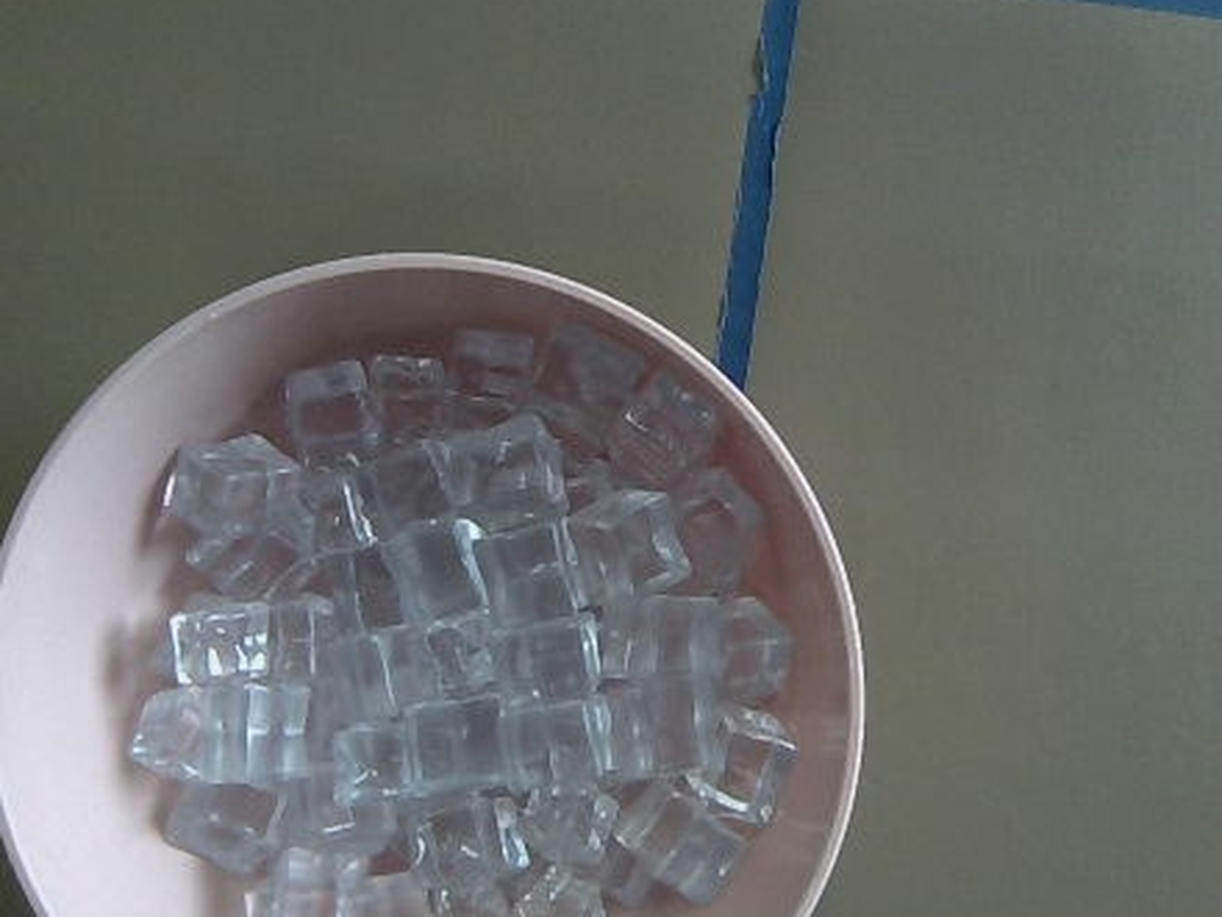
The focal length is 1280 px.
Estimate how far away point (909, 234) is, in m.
0.385
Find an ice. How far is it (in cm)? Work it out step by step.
Location: (665, 429)
Endpoints: (629, 406), (693, 462)
Size in the image = √((693 - 629)² + (462 - 406)²) = 85 px
Real size ≈ 2.2 cm
Depth = focal length · real size / size in the image = 1280 · 2.2 / 85 = 33.1 cm
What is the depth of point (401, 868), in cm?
34.7
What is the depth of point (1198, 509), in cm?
38.6
